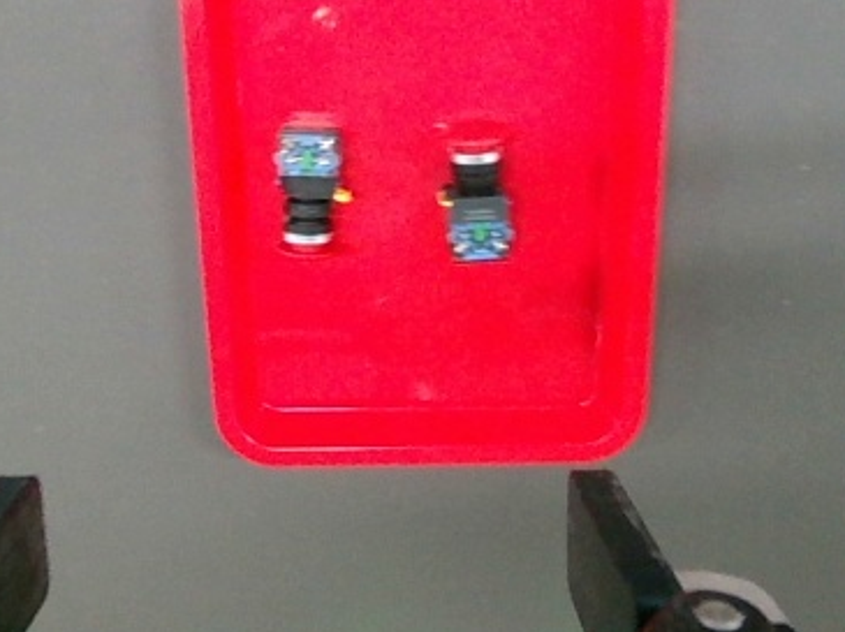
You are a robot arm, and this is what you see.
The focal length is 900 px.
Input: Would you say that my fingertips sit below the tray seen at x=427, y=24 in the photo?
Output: yes
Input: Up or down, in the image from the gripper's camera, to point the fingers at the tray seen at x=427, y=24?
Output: up
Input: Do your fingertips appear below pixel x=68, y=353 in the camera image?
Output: yes
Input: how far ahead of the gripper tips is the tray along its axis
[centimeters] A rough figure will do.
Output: 36
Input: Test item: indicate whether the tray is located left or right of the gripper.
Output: right
